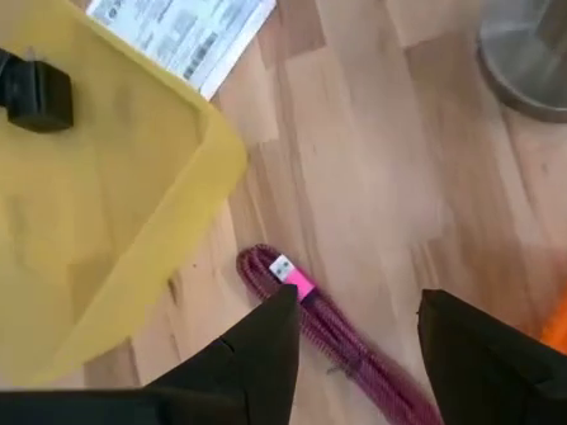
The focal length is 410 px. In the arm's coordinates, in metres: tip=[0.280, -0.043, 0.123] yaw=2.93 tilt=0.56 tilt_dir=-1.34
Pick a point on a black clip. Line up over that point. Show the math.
Black clip: pixel (19, 86)
Spot straight below the gripper: (404, 293)
Error right in the picture ≈ -0.253 m
Error up in the picture ≈ 0.139 m
Picture right, in the arm's axes = (cos(yaw), sin(yaw)) = (cos(2.93), sin(2.93)) = (-0.978, 0.210)
Picture up, in the arm's axes = (-sin(yaw), cos(yaw)) = (-0.210, -0.978)
Move = error right × picture right + error up × picture up = -0.253 × (-0.978, 0.210) + 0.139 × (-0.210, -0.978) = (0.218, -0.189) m
Goal = tip + move = (0.280, -0.043) + (0.218, -0.189) = (0.498, -0.232) m
Length of the move = √(0.218² + (-0.189)²) = 0.289 m
Lined up to begin with (within 0.02 m)? 0.289 ≥ 0.02, so no
